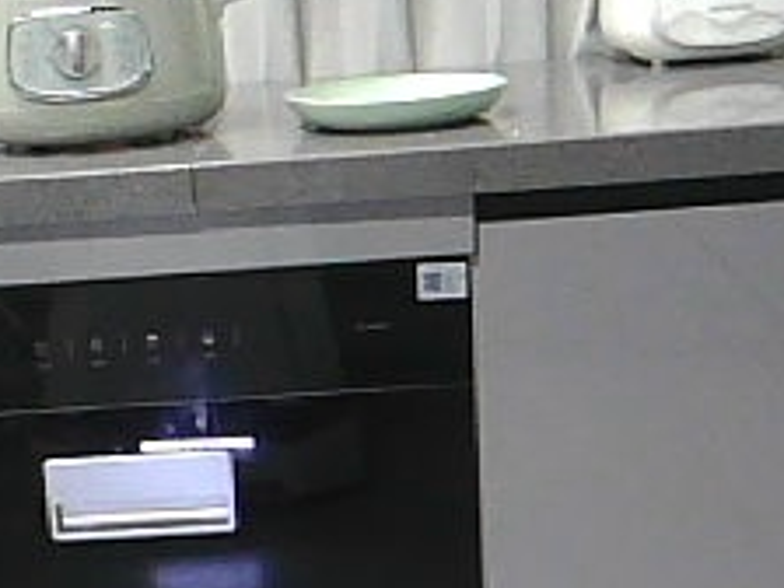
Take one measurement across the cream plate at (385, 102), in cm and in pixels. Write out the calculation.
Real size ≈ 17.5 cm
Opposite edges: (292, 107), (498, 97)
Size in the image = √((498 − 292)² + (107 − 97)²) = 206 px
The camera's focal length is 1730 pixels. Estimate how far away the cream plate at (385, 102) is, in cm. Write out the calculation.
Depth = focal length × real size ÷ size in the image = 1730 × 17.5 ÷ 206 = 147.0 cm
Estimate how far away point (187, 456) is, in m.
1.486
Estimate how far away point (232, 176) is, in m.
1.383
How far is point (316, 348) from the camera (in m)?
1.449
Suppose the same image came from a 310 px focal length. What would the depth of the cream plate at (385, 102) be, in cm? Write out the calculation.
Depth = focal length × real size ÷ size in the image = 310 × 17.5 ÷ 206 = 26.3 cm
